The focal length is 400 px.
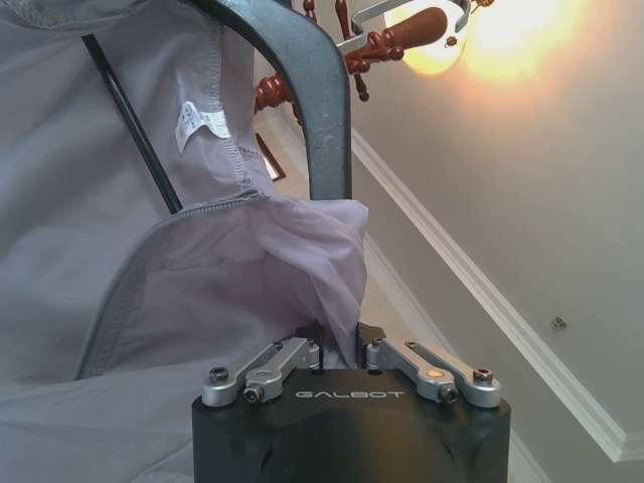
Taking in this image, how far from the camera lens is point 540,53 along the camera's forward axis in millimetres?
1586

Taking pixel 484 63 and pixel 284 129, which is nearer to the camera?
pixel 484 63

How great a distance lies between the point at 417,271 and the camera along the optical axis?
353.0 centimetres

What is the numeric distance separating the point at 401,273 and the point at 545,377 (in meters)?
1.631

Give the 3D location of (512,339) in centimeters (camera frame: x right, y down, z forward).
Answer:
(130.9, 63.8, 262.8)

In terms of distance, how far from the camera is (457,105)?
2.265m

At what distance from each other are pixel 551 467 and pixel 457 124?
2.577 m

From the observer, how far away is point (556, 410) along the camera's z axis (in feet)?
8.170

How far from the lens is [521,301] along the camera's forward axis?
255.4 centimetres

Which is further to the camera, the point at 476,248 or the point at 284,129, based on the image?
the point at 284,129

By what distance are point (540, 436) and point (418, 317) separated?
4.469 ft

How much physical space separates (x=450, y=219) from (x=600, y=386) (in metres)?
1.366

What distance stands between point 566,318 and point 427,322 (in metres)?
1.581

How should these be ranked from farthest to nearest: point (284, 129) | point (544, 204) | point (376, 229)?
point (284, 129) → point (376, 229) → point (544, 204)

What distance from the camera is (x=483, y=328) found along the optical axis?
2.894 metres

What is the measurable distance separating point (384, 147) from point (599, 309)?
197.8cm

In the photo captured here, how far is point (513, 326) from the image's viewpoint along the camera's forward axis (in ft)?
8.736

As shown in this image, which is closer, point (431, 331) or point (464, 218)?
point (464, 218)

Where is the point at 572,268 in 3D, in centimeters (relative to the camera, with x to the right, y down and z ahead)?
(133.6, 12.4, 205.1)

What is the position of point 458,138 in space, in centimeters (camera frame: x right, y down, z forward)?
(86.7, -65.6, 242.0)

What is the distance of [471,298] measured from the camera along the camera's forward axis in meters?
2.872

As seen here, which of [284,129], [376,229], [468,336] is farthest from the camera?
[284,129]

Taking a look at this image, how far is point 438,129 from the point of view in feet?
8.411
